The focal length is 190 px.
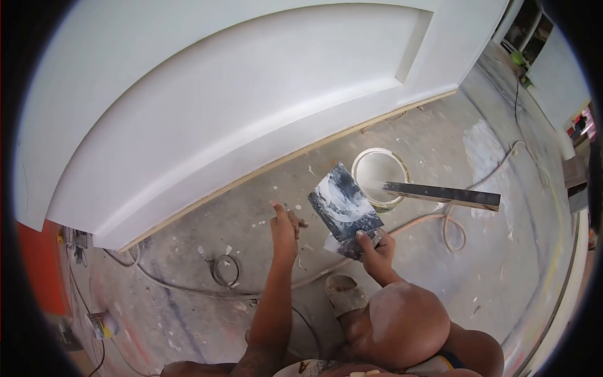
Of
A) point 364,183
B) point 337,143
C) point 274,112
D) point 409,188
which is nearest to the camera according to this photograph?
point 409,188

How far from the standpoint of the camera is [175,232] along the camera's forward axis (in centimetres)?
61.3

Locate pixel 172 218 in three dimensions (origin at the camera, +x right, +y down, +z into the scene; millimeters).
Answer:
(-482, 115, 550)

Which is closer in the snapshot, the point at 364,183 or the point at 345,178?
the point at 345,178

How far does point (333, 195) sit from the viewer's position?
0.384 meters

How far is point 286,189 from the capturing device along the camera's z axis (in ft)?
2.231

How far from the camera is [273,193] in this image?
2.215 ft

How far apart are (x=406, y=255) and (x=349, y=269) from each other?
221 mm

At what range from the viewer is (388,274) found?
0.354 m

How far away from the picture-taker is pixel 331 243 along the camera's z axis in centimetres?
39.7

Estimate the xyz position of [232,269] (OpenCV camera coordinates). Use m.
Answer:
(-0.263, 0.288, 0.581)

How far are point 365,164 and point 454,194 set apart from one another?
31.8 centimetres

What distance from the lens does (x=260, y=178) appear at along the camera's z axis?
0.687 metres

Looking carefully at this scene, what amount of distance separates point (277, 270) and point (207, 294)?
39.0cm

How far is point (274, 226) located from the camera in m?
0.427

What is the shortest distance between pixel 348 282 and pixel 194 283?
0.555m

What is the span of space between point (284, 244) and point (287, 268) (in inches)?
2.36

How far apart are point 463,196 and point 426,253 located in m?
0.380

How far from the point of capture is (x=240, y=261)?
595 mm

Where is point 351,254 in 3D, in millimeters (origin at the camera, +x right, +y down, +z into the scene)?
(91, 147, 388)

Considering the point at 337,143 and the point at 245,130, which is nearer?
the point at 245,130

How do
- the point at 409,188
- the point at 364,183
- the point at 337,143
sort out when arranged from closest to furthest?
the point at 409,188
the point at 364,183
the point at 337,143
